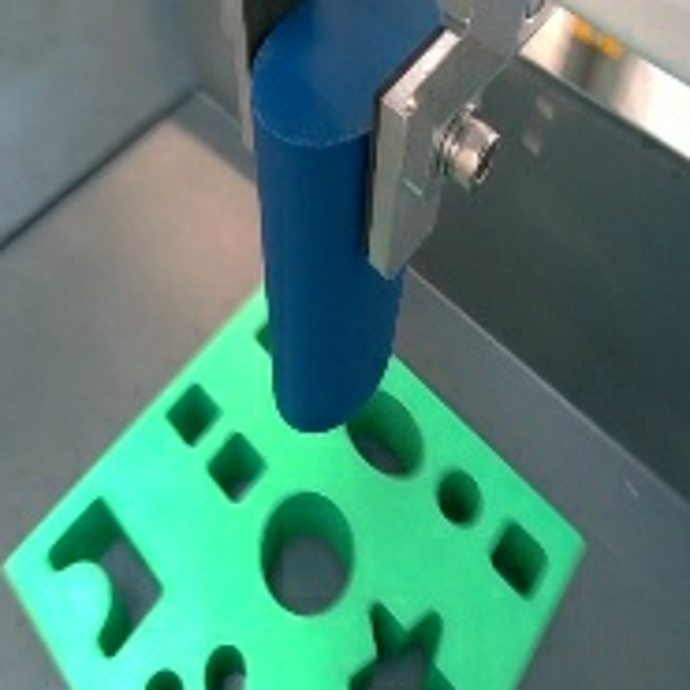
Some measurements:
Is the point at x=635, y=363 nearer to the camera than the point at x=285, y=680, or the other way round?
The point at x=285, y=680.
Is the peg near x=322, y=214 nearer than 20 centimeters to the camera or not?
Yes.
Which is at less depth: the point at x=654, y=292 or the point at x=151, y=39?
The point at x=654, y=292.
The point at x=527, y=427 closer than the point at x=359, y=669?
No.
So how far away from us is the point at x=654, y=184 in this picture?
Around 34.2 centimeters.
